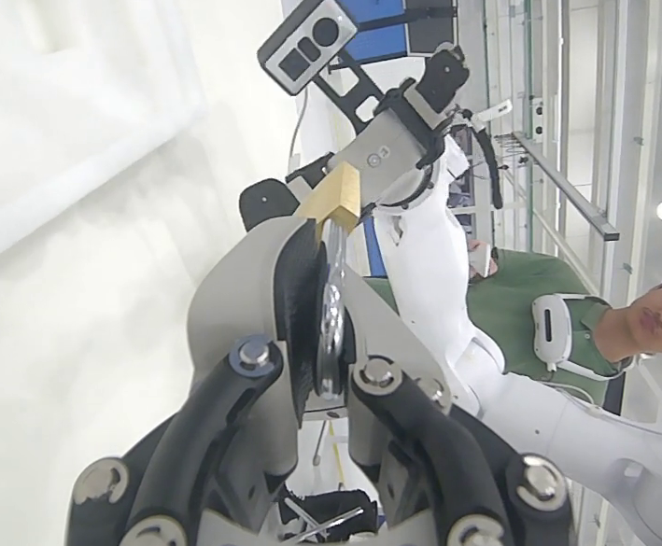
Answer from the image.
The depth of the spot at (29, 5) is 25 cm.
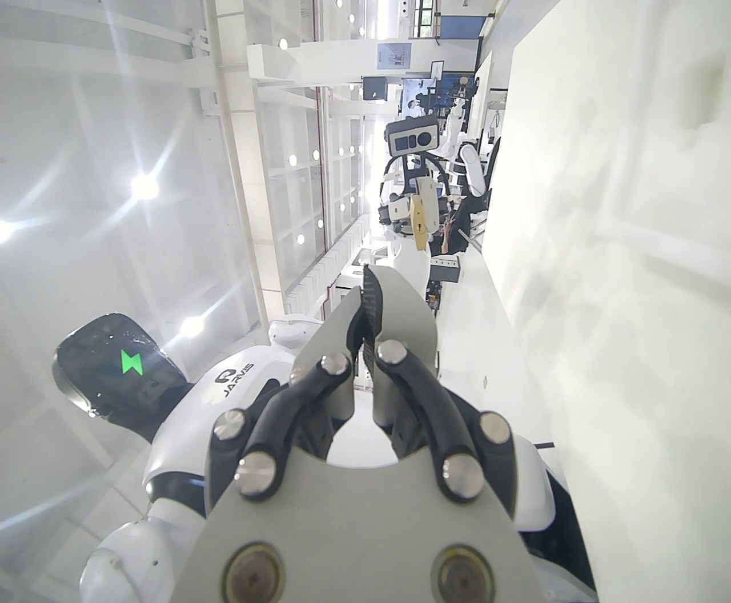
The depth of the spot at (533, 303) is 50 cm.
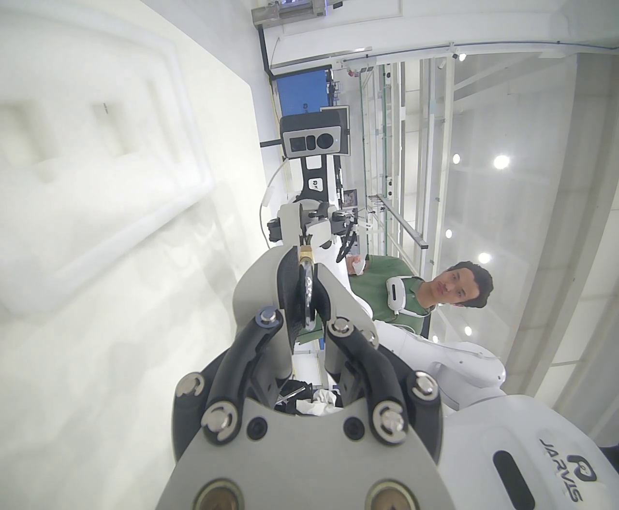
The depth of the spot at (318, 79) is 340 cm.
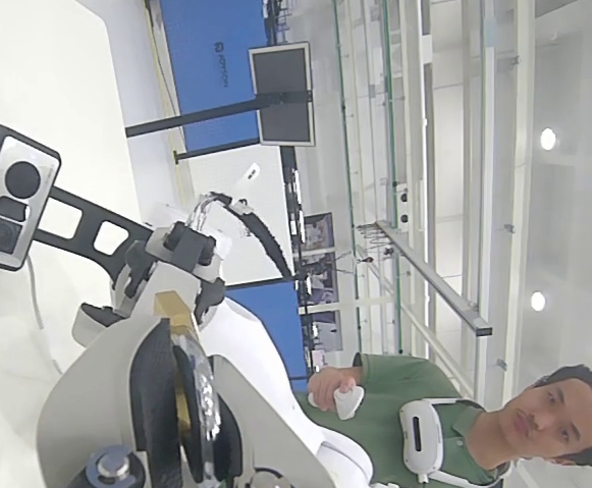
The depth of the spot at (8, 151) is 23 cm.
